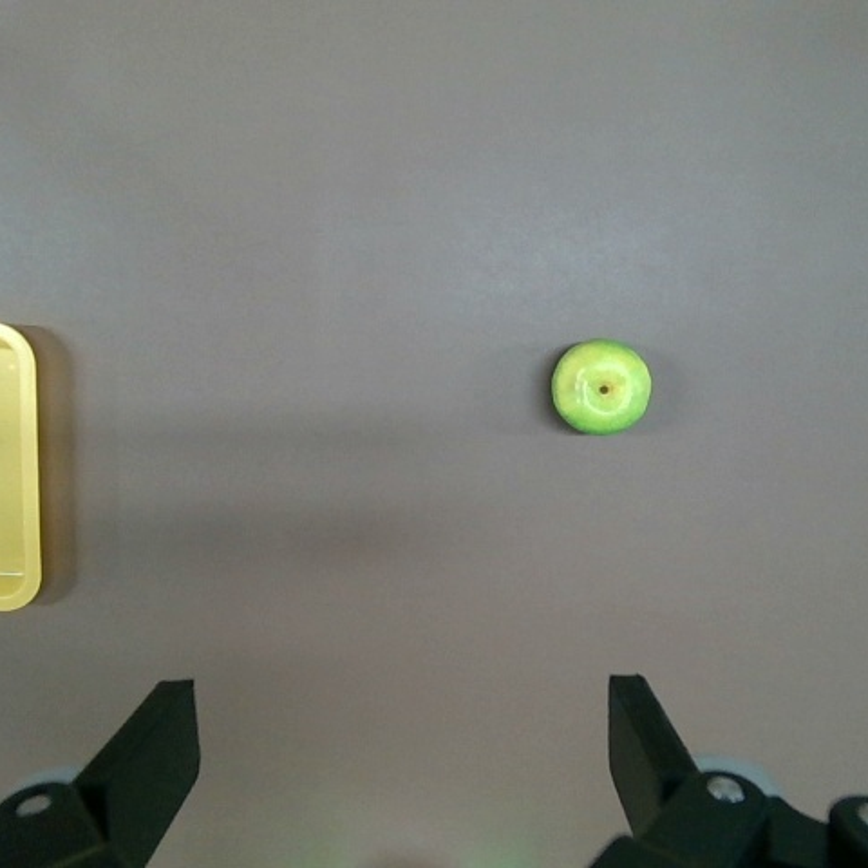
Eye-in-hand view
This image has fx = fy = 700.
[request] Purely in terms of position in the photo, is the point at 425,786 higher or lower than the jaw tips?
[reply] The point at 425,786 is lower in the photo.
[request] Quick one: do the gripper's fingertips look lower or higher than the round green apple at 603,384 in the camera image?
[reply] In the camera image, the gripper's fingertips appear lower than the round green apple at 603,384.
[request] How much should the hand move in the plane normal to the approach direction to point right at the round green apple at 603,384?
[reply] To center the round green apple at 603,384 on the tool axis, the gripper moves 141 millimeters right and 55 millimeters up.
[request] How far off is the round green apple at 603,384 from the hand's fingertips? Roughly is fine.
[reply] Measured from the fingertips, the round green apple at 603,384 is 446 millimeters away.
